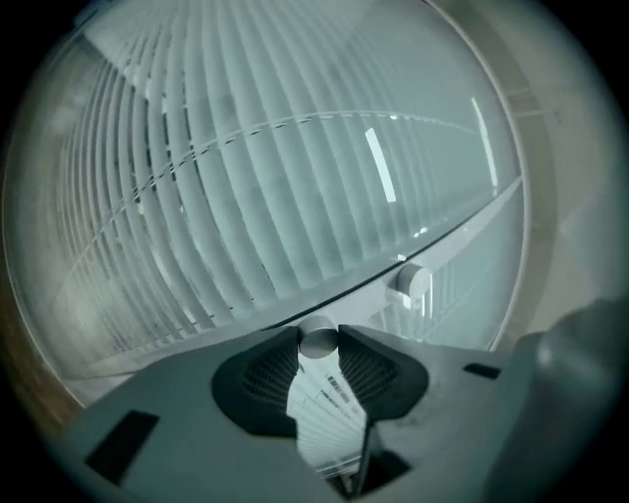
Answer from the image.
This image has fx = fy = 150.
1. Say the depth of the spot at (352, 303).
0.119m
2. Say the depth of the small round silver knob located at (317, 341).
0.096m
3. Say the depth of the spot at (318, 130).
0.100m
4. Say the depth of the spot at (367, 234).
0.128m
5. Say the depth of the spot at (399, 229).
0.137m
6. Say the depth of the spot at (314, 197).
0.110m
